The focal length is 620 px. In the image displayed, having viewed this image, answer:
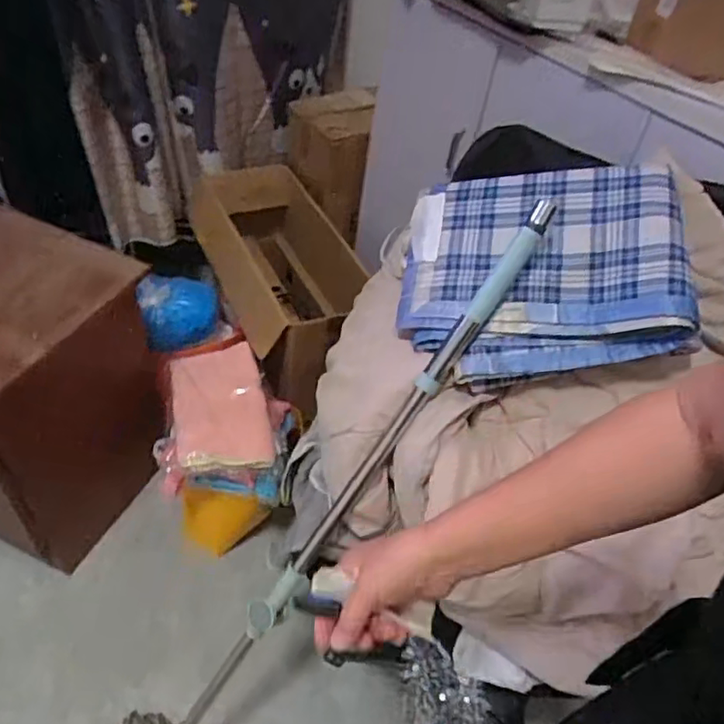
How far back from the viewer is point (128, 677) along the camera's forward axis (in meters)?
1.19

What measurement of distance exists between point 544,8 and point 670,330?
0.59 metres

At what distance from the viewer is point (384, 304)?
3.240 feet

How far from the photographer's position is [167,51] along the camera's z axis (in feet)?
4.61

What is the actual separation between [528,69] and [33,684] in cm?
139.6

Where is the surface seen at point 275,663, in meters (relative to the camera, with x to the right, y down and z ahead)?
(-0.165, 0.577, 1.187)

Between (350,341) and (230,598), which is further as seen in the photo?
(230,598)

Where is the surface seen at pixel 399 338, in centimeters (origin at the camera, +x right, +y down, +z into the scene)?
(5.5, -3.5, 92.2)

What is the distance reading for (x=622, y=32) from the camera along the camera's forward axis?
111.2 centimetres

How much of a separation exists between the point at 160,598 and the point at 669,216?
115.4 centimetres

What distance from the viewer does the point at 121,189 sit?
1.49m

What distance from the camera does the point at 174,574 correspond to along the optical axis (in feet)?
4.25

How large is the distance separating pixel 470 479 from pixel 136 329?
837mm

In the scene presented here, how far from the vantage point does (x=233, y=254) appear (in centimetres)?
166.2

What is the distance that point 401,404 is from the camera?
875mm

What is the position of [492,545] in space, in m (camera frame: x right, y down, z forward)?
(0.102, 0.145, 0.488)

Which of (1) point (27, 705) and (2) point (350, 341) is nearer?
(2) point (350, 341)

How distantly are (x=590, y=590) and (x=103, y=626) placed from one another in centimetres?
92.0

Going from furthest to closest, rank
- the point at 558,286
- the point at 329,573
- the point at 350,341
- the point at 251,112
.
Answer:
the point at 251,112 → the point at 350,341 → the point at 558,286 → the point at 329,573

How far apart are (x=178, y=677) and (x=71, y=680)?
194 mm

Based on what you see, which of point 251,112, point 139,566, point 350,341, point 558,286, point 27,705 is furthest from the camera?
point 251,112

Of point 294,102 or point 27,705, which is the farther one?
point 294,102

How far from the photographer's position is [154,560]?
1293 millimetres
